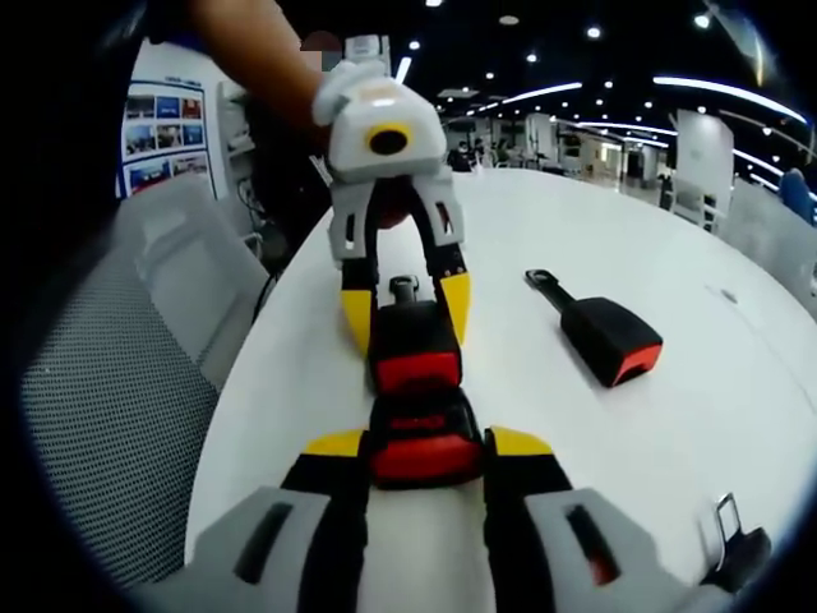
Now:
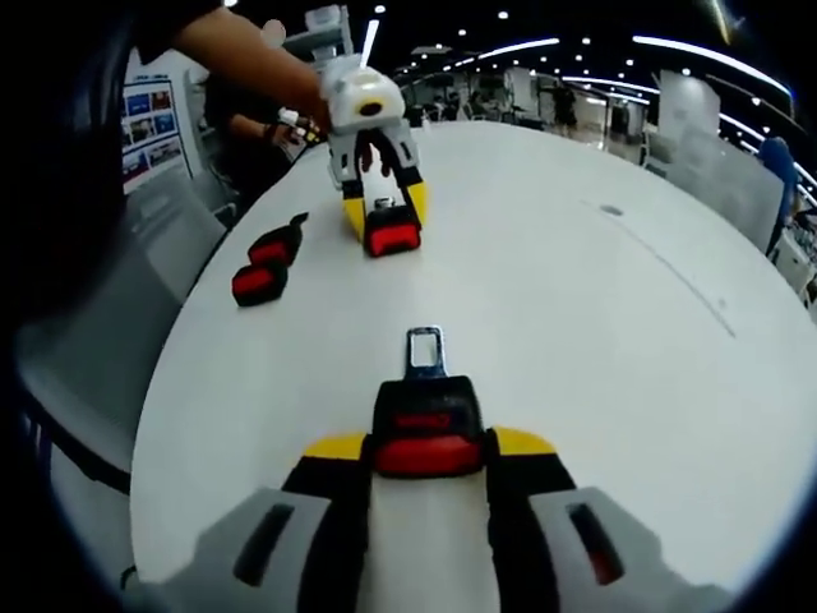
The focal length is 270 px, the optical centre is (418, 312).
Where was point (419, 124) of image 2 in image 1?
[466, 168]
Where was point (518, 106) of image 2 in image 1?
[542, 153]
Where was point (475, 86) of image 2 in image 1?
[497, 132]
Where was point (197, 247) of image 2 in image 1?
[227, 299]
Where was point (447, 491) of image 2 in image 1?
moved
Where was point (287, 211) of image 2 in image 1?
hidden
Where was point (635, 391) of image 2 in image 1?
out of view
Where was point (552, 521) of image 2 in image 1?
on the gripper
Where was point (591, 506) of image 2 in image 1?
on the gripper
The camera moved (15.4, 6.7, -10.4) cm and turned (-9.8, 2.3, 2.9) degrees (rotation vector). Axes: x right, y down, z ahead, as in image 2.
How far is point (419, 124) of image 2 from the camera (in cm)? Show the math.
Same point in image 1: (466, 168)
Lens distortion: too large to triangulate
Depth ≈ 124.8 cm
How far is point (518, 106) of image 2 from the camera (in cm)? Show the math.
Same point in image 1: (542, 153)
Lens distortion: too large to triangulate
Depth ≈ 421.5 cm
